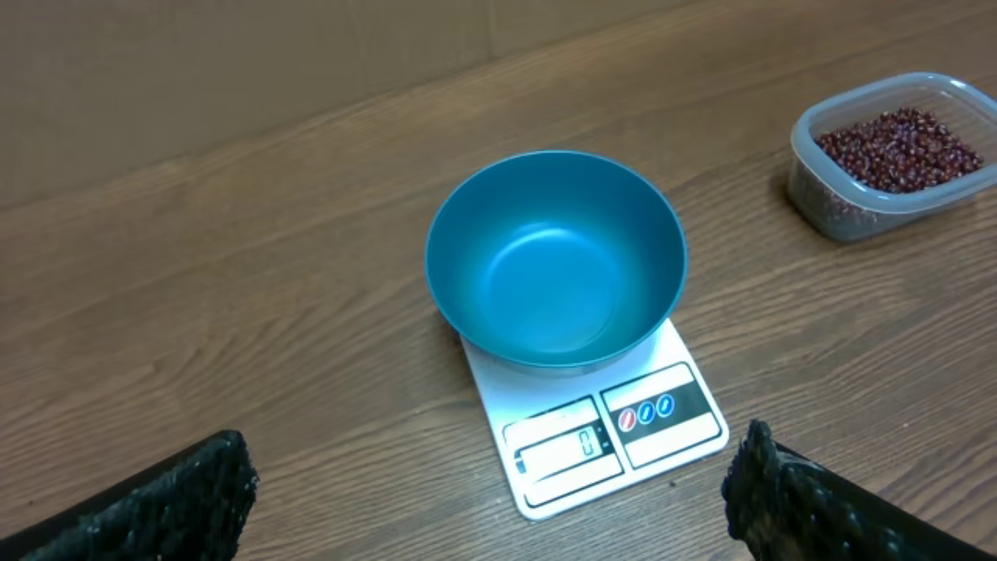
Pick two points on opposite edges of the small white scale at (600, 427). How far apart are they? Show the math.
Actual span ≈ 15.1 cm
Edge pixels: (493, 433), (694, 366)
Span in pixels = √((694 - 493)² + (433 - 366)²) = 212 px
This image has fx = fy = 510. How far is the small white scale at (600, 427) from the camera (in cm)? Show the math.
Depth = focal length · actual span / span in pixels = 510 · 15.1 / 212 = 36.3 cm
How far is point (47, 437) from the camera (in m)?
0.393
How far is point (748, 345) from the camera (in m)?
0.391
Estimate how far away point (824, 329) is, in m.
0.393
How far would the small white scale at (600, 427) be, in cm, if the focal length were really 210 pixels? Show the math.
Depth = focal length · actual span / span in pixels = 210 · 15.1 / 212 = 15.0 cm
